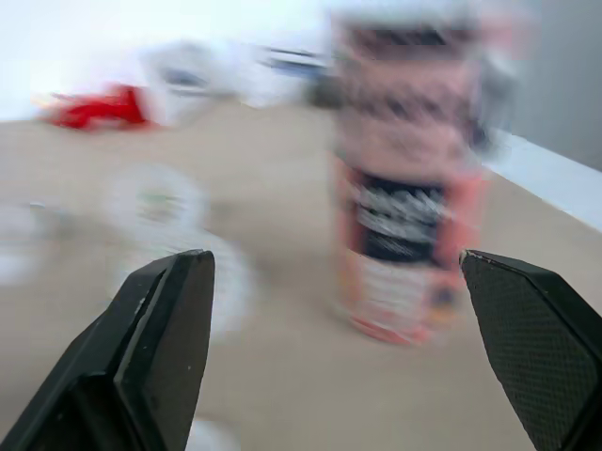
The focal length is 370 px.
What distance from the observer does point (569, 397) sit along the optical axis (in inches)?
2.42

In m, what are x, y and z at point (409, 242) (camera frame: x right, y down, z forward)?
(0.045, 0.006, 0.155)

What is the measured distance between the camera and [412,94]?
0.12 m

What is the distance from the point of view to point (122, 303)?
0.07 m

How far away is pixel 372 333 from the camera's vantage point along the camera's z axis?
0.18 meters

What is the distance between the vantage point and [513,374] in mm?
78

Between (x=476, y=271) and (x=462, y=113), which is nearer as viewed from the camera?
(x=476, y=271)

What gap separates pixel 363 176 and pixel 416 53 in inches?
1.89

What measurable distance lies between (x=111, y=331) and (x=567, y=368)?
0.08 m

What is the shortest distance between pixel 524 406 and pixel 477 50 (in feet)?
0.34

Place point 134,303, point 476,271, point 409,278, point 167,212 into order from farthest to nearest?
point 167,212 > point 409,278 > point 476,271 > point 134,303

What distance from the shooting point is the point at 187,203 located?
0.31m

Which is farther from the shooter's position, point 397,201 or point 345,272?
point 345,272

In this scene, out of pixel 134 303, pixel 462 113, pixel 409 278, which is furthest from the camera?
pixel 409 278

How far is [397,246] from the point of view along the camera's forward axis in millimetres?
157

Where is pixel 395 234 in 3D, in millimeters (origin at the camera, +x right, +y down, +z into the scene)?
(39, 3, 154)

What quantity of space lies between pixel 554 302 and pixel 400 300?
10.8 centimetres

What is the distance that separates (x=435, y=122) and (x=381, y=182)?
29 mm

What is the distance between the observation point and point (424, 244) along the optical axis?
155 mm

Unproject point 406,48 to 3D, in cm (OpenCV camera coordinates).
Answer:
(3.4, -5.9, 11.8)

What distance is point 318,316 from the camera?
19.5 cm

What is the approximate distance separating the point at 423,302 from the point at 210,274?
11.6 cm
